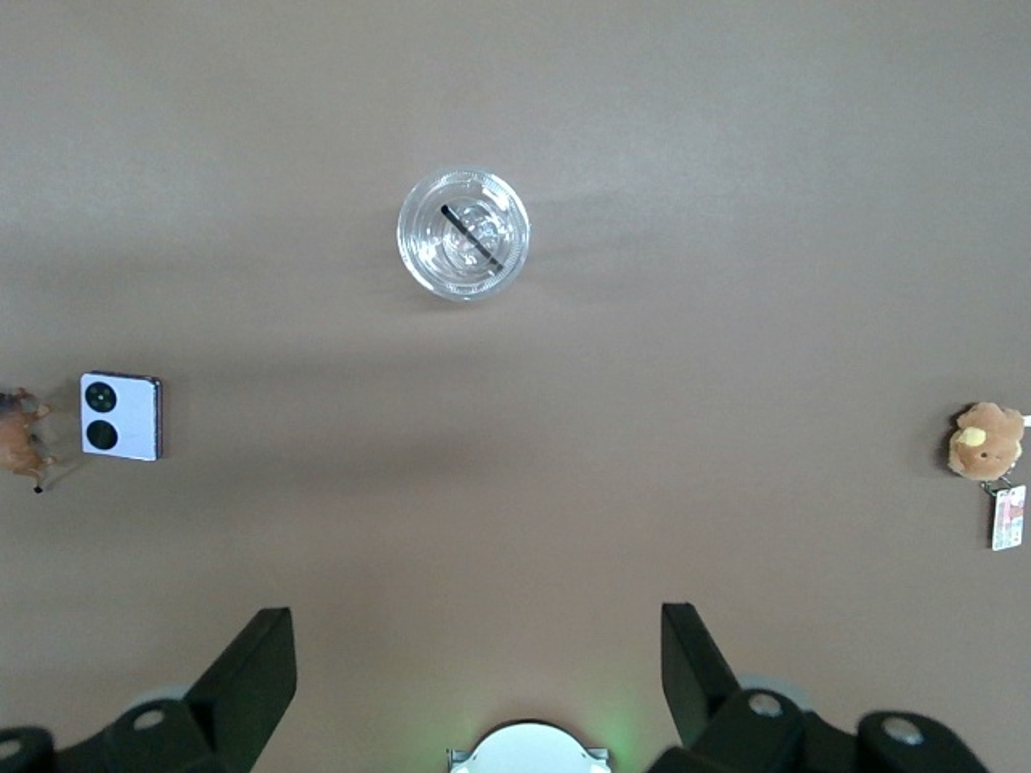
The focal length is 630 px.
- Would the phone @ (121, 416) be cut away before the middle if you cropped the photo bit by bit from its right side?
1) no
2) yes
- 1) no
- In a 1x2 grid whose cells are indexed by increasing x, which cell contains the phone @ (121, 416), column 0 or column 1?
1) column 0
2) column 1
- 1) column 0
